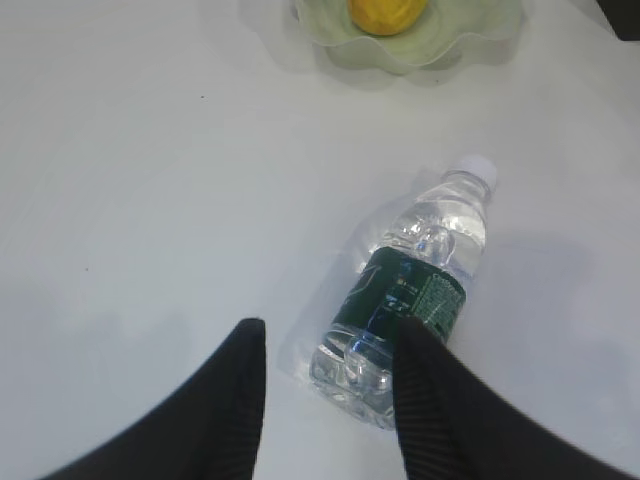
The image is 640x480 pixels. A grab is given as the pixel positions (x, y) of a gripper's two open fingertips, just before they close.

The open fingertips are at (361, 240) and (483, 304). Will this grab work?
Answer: Yes

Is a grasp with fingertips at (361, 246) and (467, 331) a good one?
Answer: Yes

